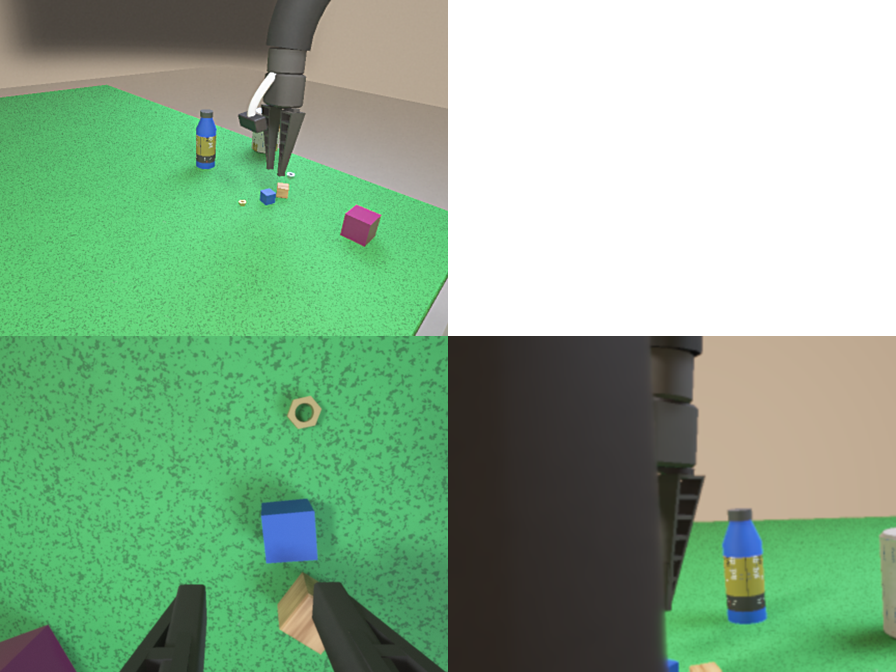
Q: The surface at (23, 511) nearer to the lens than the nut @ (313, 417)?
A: No
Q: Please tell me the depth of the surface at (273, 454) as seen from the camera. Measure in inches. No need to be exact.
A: Around 6 inches
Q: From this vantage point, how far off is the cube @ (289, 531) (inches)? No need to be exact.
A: Around 6 inches
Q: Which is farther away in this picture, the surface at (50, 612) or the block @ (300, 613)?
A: The surface at (50, 612)
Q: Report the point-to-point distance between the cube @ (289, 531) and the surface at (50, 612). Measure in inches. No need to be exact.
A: Around 6 inches
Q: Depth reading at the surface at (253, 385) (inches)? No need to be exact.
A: Around 6 inches
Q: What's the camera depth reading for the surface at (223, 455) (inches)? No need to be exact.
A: Around 6 inches
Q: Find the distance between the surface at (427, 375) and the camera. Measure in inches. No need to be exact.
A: Around 6 inches
